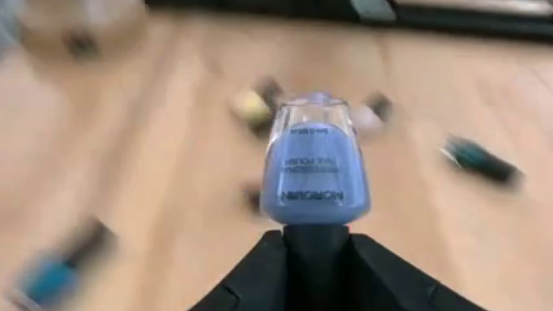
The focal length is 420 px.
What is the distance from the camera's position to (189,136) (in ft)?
1.17

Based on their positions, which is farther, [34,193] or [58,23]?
[58,23]

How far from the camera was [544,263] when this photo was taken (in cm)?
27.8

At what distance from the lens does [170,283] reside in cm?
24.5

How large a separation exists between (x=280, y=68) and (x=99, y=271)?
0.29 metres

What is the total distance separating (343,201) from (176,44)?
440 millimetres

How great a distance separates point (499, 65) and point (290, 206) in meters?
0.51

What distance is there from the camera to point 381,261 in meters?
0.09

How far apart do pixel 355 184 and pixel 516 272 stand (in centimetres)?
23.3

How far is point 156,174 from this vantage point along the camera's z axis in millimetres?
317

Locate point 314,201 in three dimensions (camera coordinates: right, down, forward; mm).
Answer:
(8, 10, 93)

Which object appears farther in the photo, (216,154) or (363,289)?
(216,154)

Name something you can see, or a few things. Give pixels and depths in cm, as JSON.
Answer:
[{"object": "pale blue bottle", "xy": [316, 178], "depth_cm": 9.5}]

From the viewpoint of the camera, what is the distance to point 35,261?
0.815ft

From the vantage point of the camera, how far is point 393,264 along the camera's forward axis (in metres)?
0.08

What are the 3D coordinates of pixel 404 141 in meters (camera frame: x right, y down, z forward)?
(0.114, -0.012, 0.376)

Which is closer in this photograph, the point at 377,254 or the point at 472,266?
the point at 377,254

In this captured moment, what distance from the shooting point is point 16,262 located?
0.809 feet
